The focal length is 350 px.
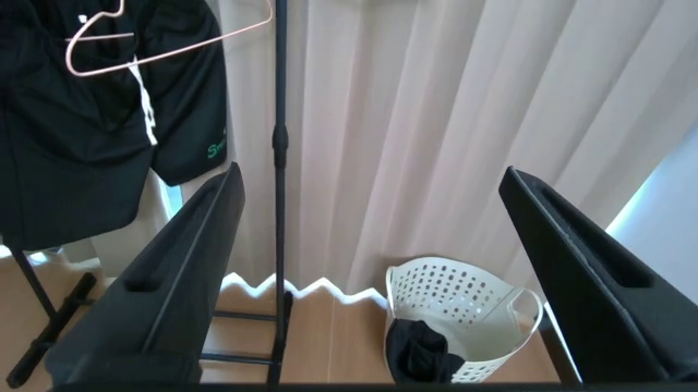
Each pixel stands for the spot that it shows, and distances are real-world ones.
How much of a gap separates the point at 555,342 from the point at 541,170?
734 millimetres

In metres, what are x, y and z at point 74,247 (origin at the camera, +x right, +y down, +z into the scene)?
(-1.039, 0.194, 1.330)

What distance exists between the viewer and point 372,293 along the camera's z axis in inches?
57.34

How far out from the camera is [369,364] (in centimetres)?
123.5

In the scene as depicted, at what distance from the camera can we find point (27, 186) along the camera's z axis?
63.6cm

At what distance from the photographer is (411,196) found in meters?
1.120

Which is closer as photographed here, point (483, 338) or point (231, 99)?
point (231, 99)

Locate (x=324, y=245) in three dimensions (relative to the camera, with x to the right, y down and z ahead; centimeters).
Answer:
(-8.3, 18.2, 132.0)

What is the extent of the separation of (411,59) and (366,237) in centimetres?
61.1

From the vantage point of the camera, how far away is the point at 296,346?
1.250 meters

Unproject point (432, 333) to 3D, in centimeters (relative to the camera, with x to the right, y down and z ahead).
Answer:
(24.1, 38.6, 99.1)

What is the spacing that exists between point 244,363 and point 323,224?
20.97 inches

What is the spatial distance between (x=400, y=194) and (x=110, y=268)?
1.116m

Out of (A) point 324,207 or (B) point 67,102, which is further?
(A) point 324,207

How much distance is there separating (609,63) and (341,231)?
88.2cm

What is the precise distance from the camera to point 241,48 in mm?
838

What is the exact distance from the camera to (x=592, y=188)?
1069 millimetres

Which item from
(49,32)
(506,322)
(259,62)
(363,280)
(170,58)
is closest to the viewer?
(49,32)

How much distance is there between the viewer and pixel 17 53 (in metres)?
0.535

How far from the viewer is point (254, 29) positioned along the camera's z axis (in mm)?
827

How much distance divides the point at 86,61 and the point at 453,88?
2.516 ft

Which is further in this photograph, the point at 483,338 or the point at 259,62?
the point at 483,338

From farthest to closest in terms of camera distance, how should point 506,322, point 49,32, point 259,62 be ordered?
1. point 506,322
2. point 259,62
3. point 49,32
